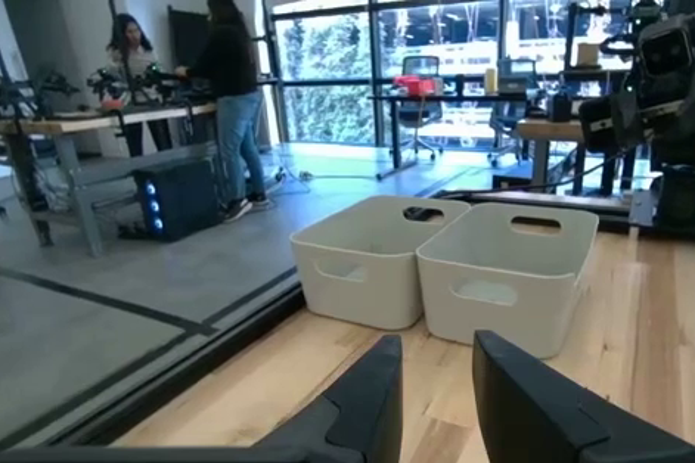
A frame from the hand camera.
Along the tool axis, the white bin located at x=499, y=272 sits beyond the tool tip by 10.4 in.
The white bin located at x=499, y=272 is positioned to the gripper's right.
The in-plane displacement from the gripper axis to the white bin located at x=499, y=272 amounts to 3.0 in to the right and 3.0 in down.
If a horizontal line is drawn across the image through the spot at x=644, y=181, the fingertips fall below it.
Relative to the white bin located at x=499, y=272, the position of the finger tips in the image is lower.
